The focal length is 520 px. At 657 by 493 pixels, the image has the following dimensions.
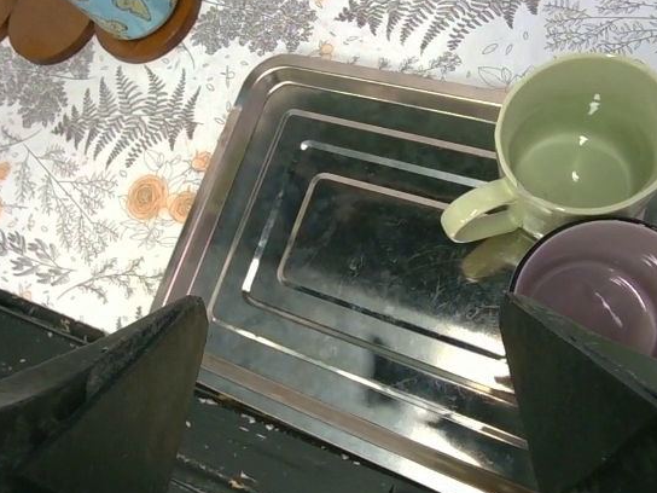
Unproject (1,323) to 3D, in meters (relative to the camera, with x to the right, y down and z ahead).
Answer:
(-0.282, 0.066, 0.463)

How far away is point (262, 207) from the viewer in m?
0.404

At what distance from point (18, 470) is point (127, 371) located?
0.031 meters

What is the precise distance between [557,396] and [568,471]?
0.048 ft

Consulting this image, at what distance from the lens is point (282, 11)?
44.5cm

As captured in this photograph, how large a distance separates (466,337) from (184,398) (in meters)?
0.236

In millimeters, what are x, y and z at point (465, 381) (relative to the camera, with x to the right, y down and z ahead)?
(87, 85, 326)

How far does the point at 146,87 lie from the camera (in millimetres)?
474

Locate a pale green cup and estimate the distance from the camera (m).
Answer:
(587, 148), 0.325 m

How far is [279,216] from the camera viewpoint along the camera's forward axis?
397 mm

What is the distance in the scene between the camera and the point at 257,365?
0.375 metres

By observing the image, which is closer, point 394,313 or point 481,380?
point 481,380

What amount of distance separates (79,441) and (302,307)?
0.954ft

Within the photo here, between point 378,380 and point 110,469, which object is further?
point 378,380

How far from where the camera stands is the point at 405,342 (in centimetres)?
34.4

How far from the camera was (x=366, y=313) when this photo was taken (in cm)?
35.8

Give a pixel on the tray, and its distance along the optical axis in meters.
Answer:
(321, 250), 0.380 meters

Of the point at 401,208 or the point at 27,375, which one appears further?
the point at 401,208

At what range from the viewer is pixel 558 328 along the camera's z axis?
0.109 m

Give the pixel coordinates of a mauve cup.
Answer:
(617,293)
